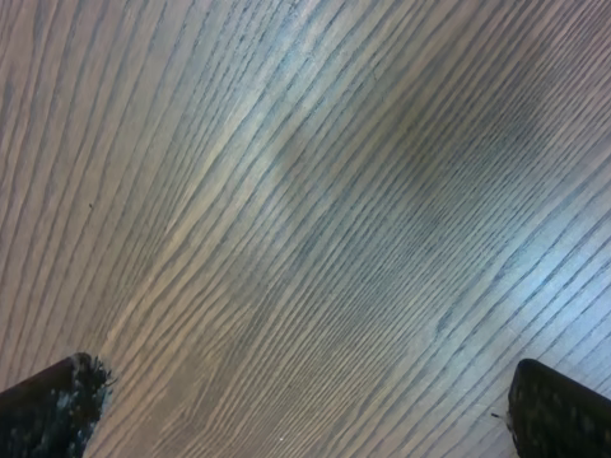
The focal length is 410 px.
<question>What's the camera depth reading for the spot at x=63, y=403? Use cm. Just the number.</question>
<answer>8.0</answer>
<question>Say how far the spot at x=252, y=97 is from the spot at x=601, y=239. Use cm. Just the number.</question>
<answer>20.5</answer>
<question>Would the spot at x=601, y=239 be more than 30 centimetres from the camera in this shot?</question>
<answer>no</answer>
